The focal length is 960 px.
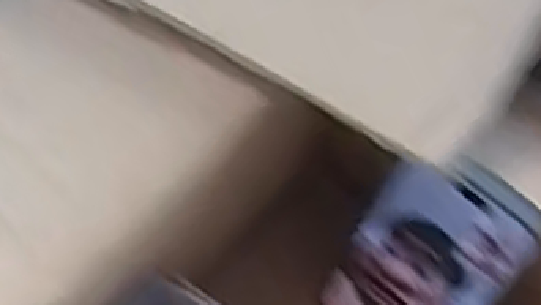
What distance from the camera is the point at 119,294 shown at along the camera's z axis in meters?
0.415

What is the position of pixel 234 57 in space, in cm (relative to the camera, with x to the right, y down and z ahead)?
(-1.6, -4.2, 42.9)

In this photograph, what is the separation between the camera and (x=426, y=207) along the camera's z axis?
429 millimetres

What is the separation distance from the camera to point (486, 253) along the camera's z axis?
0.422 metres

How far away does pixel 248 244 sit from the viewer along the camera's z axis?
1.756ft

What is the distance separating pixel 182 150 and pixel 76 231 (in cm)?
5.7

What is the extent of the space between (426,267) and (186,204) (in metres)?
0.120

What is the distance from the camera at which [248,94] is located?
42.2 centimetres

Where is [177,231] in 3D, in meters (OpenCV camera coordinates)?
(-0.042, 0.035, 0.430)

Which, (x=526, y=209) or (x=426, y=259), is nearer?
(x=526, y=209)

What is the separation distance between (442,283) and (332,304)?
0.262ft

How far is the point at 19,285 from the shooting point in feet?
1.329

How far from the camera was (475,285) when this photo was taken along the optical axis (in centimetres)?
43.8

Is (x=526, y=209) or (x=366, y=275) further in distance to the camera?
(x=366, y=275)

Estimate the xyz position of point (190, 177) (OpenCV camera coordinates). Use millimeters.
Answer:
(-35, 11, 418)

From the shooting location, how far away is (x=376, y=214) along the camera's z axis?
0.453 m

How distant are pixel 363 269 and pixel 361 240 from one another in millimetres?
18

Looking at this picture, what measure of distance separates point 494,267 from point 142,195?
0.518ft

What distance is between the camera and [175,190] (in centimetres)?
41.8
